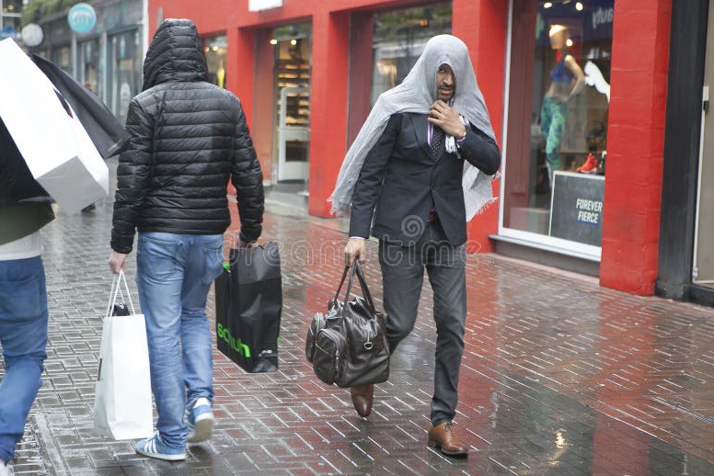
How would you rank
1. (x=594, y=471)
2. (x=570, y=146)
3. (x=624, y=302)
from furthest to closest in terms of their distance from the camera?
1. (x=570, y=146)
2. (x=624, y=302)
3. (x=594, y=471)

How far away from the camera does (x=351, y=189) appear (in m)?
5.30

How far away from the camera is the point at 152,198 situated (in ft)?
15.6

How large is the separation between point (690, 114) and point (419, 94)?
4.95 meters

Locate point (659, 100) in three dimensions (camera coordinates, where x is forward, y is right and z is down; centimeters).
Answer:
(948, 269, -122)

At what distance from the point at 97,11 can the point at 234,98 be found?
2902 cm

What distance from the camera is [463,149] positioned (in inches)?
198

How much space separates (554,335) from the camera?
793 cm

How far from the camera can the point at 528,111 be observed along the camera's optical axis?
12131mm

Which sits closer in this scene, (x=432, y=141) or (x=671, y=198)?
(x=432, y=141)

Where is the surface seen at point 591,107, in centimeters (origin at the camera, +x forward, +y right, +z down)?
(1108, 243, -135)

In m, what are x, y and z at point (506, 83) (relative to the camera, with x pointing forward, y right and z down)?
(12.23, 1.72, -1.78)

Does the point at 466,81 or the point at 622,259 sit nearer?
the point at 466,81

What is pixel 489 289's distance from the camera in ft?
32.5

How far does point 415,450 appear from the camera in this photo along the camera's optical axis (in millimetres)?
5085

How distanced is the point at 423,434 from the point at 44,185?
239 cm

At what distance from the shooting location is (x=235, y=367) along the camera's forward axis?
22.1 ft

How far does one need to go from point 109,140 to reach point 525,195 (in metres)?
8.27

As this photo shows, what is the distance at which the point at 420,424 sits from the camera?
18.2ft

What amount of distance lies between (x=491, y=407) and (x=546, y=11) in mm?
6906

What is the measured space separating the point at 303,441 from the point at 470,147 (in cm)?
164

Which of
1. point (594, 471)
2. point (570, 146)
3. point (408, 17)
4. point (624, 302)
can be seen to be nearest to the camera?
point (594, 471)
